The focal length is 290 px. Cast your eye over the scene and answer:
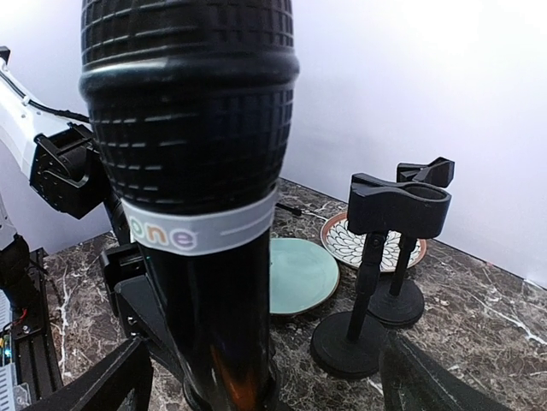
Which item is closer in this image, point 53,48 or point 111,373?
point 111,373

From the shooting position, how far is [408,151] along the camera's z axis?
579mm

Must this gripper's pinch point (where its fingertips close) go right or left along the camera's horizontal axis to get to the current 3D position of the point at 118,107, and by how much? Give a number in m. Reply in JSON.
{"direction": "left", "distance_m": 0.032}

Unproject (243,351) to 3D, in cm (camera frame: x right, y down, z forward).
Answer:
(-0.7, 4.7, 8.7)

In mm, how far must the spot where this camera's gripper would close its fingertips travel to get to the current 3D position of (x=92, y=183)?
208

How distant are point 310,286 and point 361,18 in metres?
0.572

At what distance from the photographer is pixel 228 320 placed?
0.081 meters

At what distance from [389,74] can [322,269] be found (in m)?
0.430

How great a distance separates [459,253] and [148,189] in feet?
2.050

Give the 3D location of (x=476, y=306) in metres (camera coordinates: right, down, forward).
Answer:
(0.351, 0.166, 0.381)

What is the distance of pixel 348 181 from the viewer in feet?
2.424

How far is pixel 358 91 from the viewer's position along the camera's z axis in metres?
0.623

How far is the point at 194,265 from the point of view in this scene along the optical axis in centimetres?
7.2

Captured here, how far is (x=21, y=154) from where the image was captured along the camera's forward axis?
0.701 feet

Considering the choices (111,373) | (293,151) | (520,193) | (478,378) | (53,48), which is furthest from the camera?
(293,151)

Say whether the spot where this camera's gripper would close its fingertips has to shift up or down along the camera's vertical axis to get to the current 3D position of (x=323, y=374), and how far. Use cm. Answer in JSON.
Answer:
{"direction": "down", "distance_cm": 15.9}

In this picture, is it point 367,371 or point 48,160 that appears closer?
point 48,160

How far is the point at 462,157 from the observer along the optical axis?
0.486m

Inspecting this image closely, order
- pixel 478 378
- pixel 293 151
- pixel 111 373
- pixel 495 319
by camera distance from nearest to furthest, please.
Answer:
pixel 111 373 → pixel 478 378 → pixel 495 319 → pixel 293 151

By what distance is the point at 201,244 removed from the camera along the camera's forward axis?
0.069m

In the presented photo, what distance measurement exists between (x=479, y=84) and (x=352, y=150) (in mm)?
351

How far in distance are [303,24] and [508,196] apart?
62.8 cm

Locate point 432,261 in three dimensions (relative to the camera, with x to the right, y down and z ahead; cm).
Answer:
(32.4, 10.7, 49.9)

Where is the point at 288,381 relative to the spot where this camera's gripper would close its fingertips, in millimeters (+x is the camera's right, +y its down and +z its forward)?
(28, 164, 224)

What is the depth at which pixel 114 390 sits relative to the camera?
66mm

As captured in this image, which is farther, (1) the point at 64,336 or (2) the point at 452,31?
(2) the point at 452,31

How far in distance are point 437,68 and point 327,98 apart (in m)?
0.297
